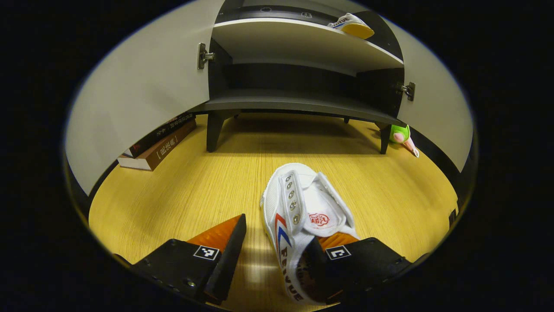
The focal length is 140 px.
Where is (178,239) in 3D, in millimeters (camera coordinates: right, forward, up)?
(-128, 116, -123)

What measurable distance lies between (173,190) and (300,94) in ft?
1.165

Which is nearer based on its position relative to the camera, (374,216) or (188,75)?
(188,75)

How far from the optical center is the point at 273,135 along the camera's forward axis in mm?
358

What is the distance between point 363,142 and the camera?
1.159 ft

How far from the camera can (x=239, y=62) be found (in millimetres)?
339

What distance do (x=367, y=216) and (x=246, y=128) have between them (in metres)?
0.378

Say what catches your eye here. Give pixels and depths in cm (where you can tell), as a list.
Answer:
- wooden floor (194,190): 19.1 cm
- white shoe (303,208)

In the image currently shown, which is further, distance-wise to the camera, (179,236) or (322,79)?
(322,79)

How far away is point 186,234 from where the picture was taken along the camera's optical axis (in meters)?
0.126

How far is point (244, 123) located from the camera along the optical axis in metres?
0.427

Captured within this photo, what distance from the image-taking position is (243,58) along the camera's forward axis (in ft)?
1.080

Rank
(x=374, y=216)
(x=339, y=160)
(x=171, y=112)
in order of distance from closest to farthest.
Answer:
(x=171, y=112), (x=374, y=216), (x=339, y=160)

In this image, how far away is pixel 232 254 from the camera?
77 millimetres

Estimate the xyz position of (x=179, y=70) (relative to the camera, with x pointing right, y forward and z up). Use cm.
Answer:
(-12.2, 10.6, 12.4)

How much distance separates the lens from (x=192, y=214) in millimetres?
154

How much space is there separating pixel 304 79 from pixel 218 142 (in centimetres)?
35.9
